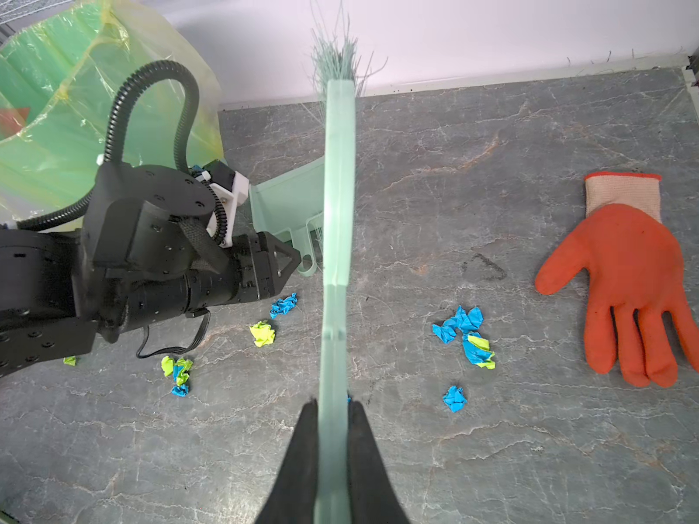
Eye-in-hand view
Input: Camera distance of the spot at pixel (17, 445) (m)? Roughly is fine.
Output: Maybe 0.43 m.
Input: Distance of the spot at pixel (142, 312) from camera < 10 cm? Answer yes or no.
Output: no
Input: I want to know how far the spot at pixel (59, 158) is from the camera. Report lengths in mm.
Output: Close to 271 mm.
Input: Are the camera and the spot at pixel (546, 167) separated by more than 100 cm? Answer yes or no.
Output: no
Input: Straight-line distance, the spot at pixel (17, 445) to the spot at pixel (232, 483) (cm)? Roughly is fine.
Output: Best guess: 39 cm.
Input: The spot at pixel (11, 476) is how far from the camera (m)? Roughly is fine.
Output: The camera is 0.41 m from the spot at pixel (11, 476).
